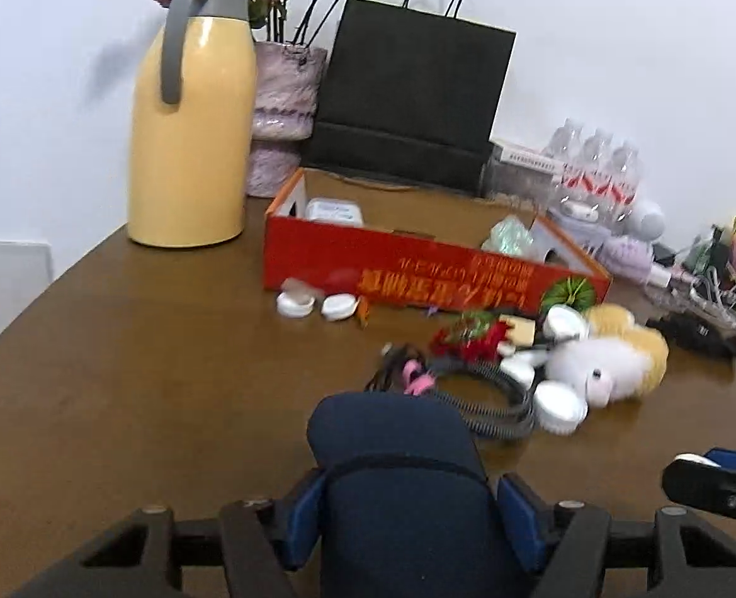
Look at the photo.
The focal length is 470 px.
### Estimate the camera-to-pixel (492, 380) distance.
13.0 in.

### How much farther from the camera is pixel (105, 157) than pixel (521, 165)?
5.1 in.

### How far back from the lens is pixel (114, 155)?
29.6 in.

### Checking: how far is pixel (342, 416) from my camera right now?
6.3 in.

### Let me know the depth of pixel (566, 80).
27.5 in.

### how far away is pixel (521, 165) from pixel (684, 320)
12.1 in.

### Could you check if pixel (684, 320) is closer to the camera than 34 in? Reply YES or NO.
YES.

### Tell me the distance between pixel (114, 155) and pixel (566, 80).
31.8 in.

